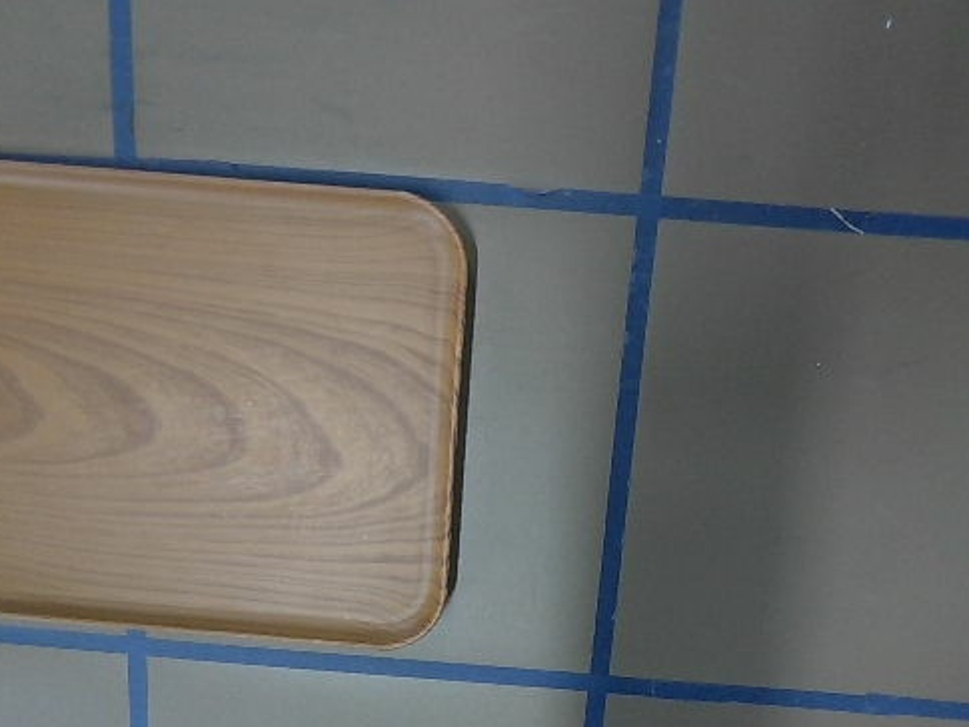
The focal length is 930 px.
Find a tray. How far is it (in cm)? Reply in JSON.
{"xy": [168, 394], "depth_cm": 45.4}
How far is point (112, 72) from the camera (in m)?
0.421
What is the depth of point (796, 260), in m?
0.432
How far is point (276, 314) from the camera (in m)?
0.443
